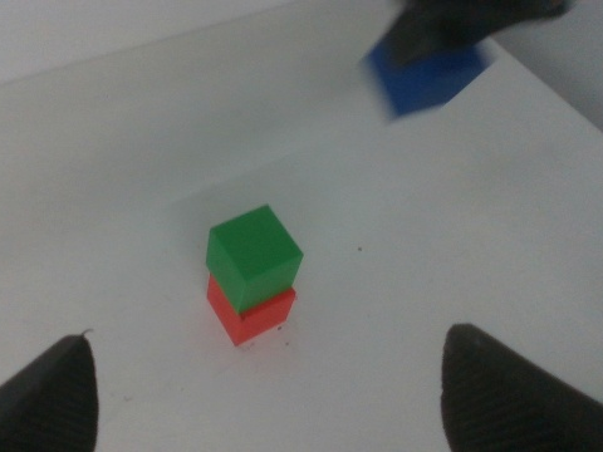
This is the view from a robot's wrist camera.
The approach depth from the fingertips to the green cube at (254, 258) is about 10.0 in.
